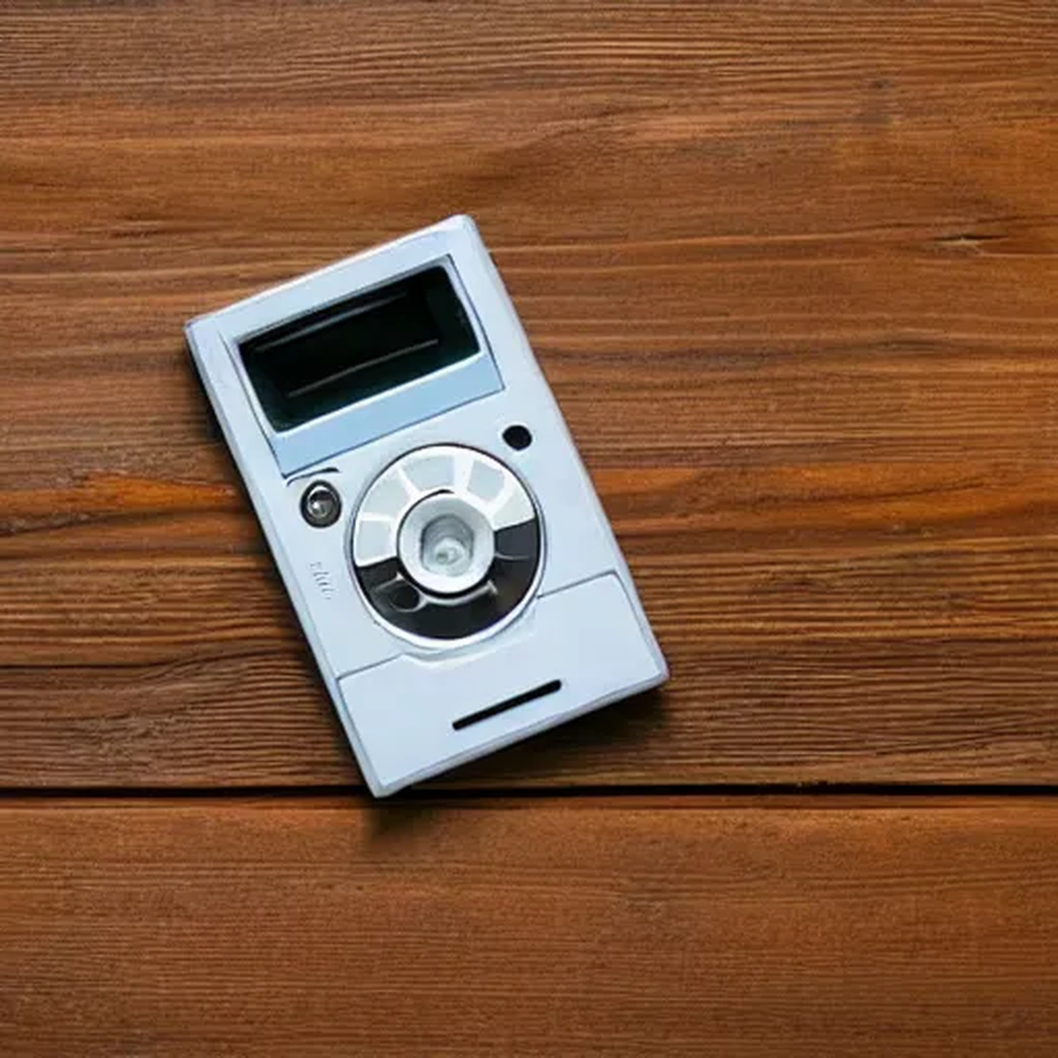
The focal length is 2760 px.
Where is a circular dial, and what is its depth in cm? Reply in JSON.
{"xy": [447, 542], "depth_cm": 53.0}
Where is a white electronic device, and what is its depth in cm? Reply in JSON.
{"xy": [424, 503], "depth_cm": 52.8}
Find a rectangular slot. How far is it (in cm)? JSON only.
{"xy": [358, 348], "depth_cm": 53.4}
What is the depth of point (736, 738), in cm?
52.8
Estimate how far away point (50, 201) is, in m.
0.540
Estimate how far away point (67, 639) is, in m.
0.531
